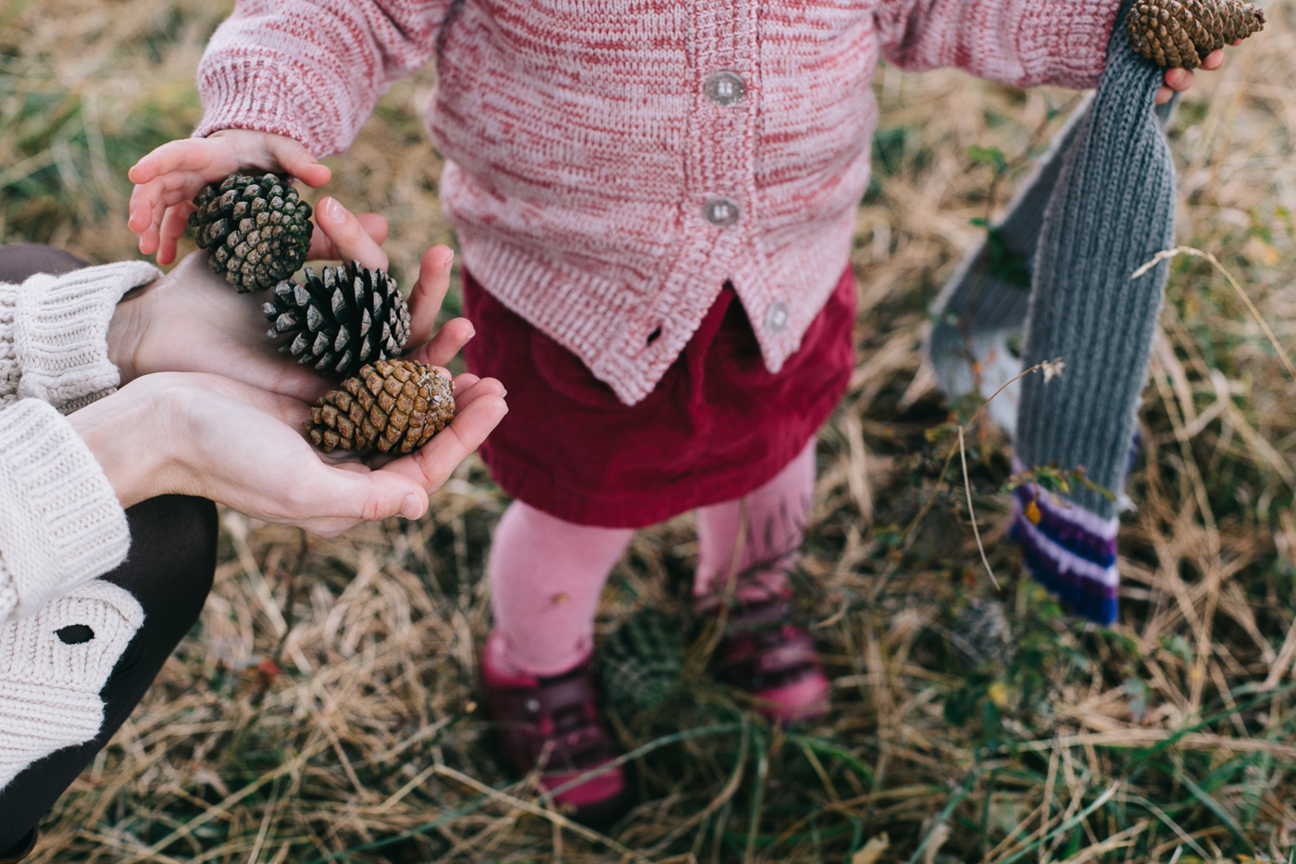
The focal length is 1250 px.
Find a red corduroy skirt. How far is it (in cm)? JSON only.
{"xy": [663, 431], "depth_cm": 72.1}
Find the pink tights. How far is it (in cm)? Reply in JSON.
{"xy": [586, 559], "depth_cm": 80.1}
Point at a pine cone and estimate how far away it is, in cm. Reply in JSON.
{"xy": [384, 408], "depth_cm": 59.9}
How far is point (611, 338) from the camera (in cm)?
69.3
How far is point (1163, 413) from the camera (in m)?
1.034
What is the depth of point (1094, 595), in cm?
74.9
